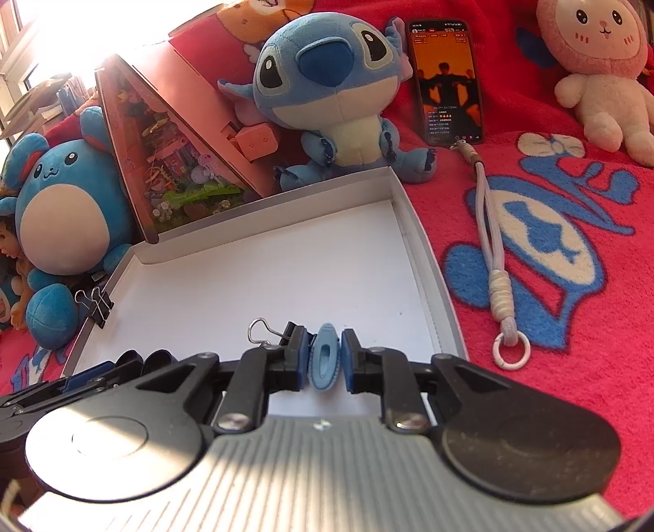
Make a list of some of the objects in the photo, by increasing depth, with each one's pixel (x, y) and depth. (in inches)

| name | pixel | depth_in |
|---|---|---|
| blue Stitch plush toy | [330, 77] | 8.9 |
| white shallow box | [353, 251] | 9.3 |
| black binder clip | [99, 305] | 9.6 |
| smartphone | [441, 52] | 11.2 |
| pink toy box | [183, 155] | 11.6 |

